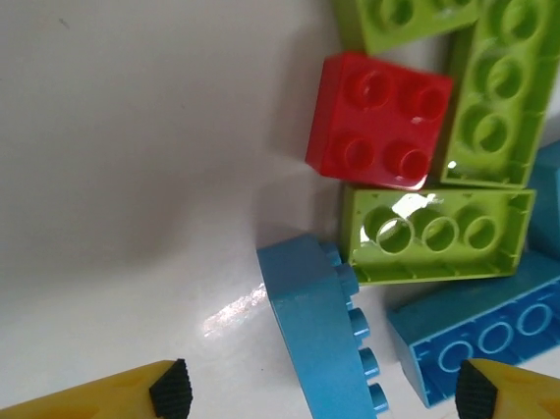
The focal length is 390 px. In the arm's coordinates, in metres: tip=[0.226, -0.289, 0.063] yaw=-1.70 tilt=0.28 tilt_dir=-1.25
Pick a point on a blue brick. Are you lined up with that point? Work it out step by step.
Blue brick: at (319, 358)
Where the gripper would land: (308, 346)
Gap right in the image ≈ 0.004 m
Gap up in the image ≈ -0.006 m
Image right, in the arm's axes = (cos(yaw), sin(yaw)) = (cos(-1.70), sin(-1.70)) = (-0.129, -0.992)
Image up, in the arm's axes = (-sin(yaw), cos(yaw)) = (0.992, -0.129)
Move = gap right * image right + gap up * image up = 0.004 * (-0.129, -0.992) + (-0.006) * (0.992, -0.129) = (-0.006, -0.003) m
Goal = tip + move = (0.226, -0.289) + (-0.006, -0.003) = (0.220, -0.292) m
Distance to move = sqrt((-0.006)^2 + (-0.003)^2) = 0.007 m
Lined up (within 0.02 m)? 0.007 < 0.02, so yes
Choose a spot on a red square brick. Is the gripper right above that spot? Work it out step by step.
Red square brick: at (381, 120)
Where the gripper would land: (308, 346)
Gap right in the image ≈ 0.024 m
Gap up in the image ≈ 0.059 m
Image right, in the arm's axes = (cos(yaw), sin(yaw)) = (cos(-1.70), sin(-1.70)) = (-0.129, -0.992)
Image up, in the arm's axes = (-sin(yaw), cos(yaw)) = (0.992, -0.129)
Move = gap right * image right + gap up * image up = 0.024 * (-0.129, -0.992) + 0.059 * (0.992, -0.129) = (0.055, -0.031) m
Goal = tip + move = (0.226, -0.289) + (0.055, -0.031) = (0.281, -0.320) m
Distance to move = sqrt(0.055^2 + (-0.031)^2) = 0.063 m
Lined up (within 0.02 m)? 0.063 >= 0.02, so no
